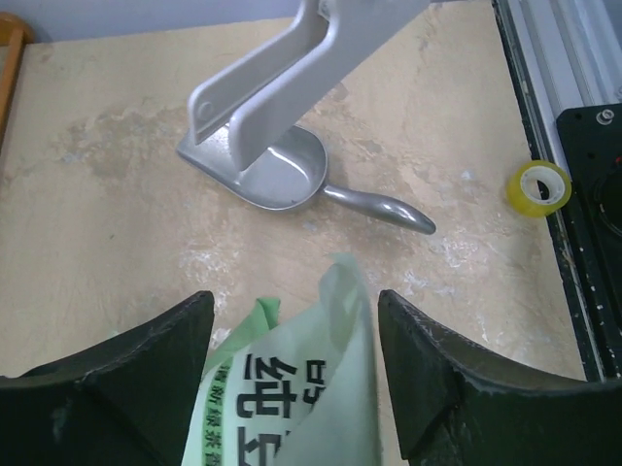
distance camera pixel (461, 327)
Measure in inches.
About 12 in.

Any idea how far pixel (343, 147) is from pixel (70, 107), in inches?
About 12 in.

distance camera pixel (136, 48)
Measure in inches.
About 17 in.

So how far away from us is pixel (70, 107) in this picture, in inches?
About 16 in.

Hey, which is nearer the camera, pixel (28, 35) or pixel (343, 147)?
Pixel (343, 147).

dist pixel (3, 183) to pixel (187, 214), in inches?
About 8 in.

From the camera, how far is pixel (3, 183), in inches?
About 15 in.

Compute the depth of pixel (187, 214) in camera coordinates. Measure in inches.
About 14 in.

